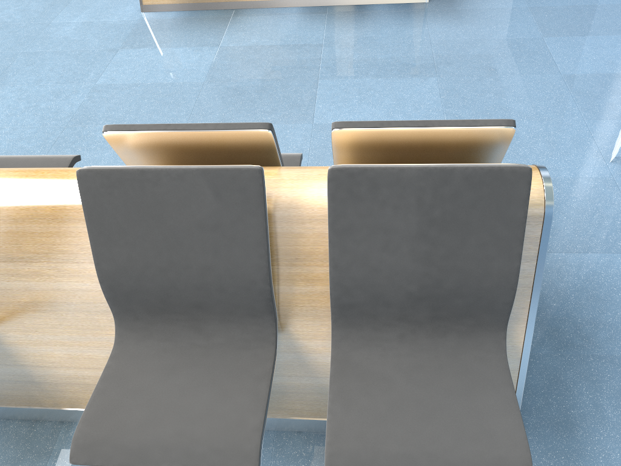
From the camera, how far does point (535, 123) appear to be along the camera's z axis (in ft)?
9.57

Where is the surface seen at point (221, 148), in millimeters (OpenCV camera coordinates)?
(-261, -245, 1572)

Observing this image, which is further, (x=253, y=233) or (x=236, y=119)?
(x=236, y=119)

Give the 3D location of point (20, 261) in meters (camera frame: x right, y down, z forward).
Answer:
(-0.86, 0.08, 1.60)

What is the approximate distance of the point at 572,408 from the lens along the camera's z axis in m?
1.78

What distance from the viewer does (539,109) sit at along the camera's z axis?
118 inches

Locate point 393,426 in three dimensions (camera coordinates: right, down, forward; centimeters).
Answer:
(21, 49, 135)

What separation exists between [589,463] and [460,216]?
0.94 meters

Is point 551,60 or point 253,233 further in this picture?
point 551,60

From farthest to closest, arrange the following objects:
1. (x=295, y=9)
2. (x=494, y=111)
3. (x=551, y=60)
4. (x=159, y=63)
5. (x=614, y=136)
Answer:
(x=295, y=9) > (x=159, y=63) > (x=551, y=60) > (x=494, y=111) > (x=614, y=136)

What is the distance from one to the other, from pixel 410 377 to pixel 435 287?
0.85ft

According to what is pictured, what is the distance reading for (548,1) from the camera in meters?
3.99

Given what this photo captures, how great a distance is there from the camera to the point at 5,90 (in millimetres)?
3566

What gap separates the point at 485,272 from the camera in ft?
4.57

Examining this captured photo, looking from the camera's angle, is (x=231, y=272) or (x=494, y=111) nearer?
(x=231, y=272)

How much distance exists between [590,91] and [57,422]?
124 inches

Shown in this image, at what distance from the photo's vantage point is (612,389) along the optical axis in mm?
1816

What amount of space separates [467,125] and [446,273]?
0.40 meters

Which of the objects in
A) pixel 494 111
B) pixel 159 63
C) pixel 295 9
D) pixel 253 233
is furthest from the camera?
pixel 295 9

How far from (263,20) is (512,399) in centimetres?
348

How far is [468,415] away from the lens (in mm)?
1368

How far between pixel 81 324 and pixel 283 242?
716mm

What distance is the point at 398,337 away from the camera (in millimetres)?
1536
